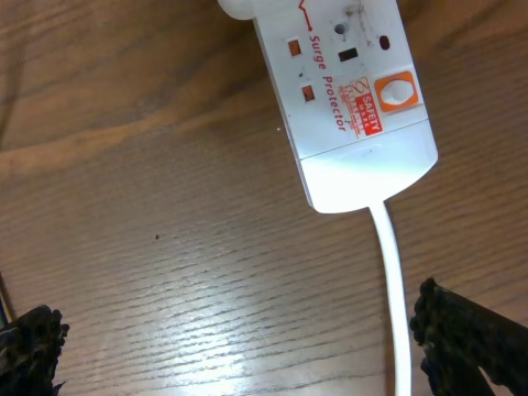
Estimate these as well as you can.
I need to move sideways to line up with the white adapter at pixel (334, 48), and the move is 5.1cm to the right.
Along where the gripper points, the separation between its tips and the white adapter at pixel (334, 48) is 10.7cm.
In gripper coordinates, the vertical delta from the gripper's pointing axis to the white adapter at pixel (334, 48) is 6.5cm up.
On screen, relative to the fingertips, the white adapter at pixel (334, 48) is higher.
